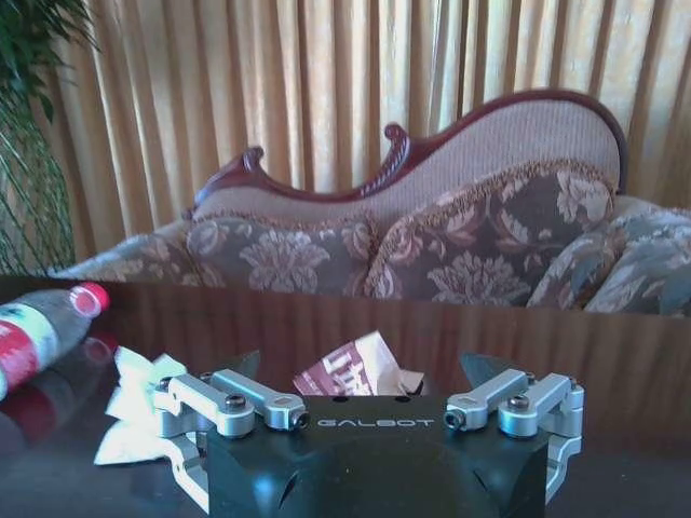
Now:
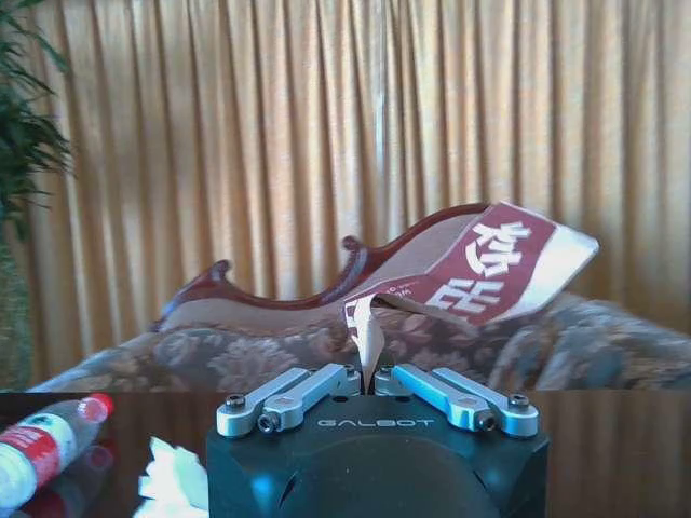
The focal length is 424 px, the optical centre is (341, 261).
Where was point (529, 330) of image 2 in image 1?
[589, 239]
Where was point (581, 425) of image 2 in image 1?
[673, 363]
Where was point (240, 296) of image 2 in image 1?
[272, 186]
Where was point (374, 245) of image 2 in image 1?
[420, 135]
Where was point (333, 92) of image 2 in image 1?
out of view
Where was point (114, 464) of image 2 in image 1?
[104, 364]
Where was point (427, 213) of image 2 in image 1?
[484, 99]
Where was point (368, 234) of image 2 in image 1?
[415, 123]
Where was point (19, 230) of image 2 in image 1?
[46, 108]
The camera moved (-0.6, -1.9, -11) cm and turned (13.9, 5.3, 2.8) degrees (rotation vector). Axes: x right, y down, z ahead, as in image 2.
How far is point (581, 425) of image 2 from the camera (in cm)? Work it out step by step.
Same point in image 1: (673, 363)
Lens distortion: small
Without the rotation = (673, 363) rotated by (-13.9, -5.3, -2.8) degrees = (645, 453)
Disparity in x = 645 - 581 = 64 px
Pixels from centre = 645 - 341 = 304 px
Depth = (focal length · move right - pixels from centre · move ahead) / disparity = (424 · (-0.6) - 304 · (-11)) / 64 = (-254.4 - (-3344)) / 64 = 3089.6 / 64 = 48.3 cm
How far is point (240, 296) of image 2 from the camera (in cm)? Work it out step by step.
Same point in image 1: (272, 186)
Lens distortion: small
Without the rotation = (272, 186) rotated by (-13.9, -5.3, -2.8) degrees = (231, 294)
Disparity in x = 231 - 240 = -9 px, too small to triangulate
Estimated depth ≈ 183.1 cm
